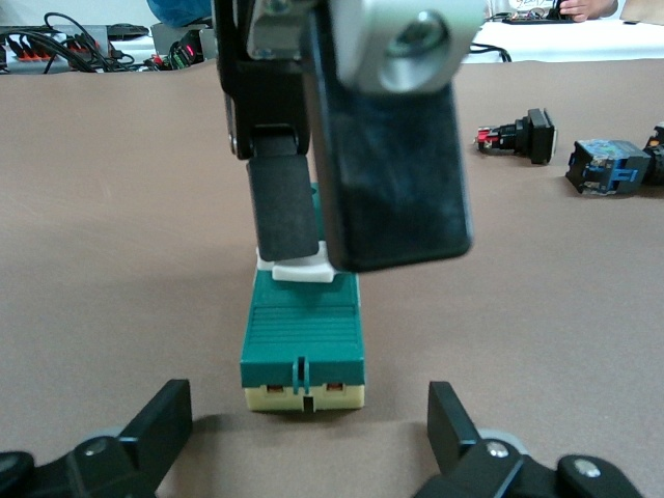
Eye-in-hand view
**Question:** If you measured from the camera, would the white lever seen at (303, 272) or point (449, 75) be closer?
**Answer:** point (449, 75)

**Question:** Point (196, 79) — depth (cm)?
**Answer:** 59.3 centimeters

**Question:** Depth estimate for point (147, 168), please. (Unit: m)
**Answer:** 0.333 meters

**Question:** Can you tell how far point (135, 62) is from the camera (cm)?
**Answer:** 72.4 centimeters

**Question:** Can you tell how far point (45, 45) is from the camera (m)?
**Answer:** 0.638 meters

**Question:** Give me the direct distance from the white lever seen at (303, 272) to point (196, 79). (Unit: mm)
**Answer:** 550 millimeters

